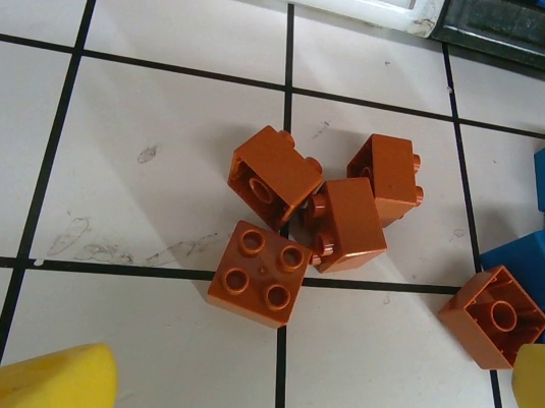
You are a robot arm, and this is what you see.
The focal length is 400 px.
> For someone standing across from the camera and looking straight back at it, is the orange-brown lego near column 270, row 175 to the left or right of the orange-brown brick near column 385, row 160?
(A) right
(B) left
A
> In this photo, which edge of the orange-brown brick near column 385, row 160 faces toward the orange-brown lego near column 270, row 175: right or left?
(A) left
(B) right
A
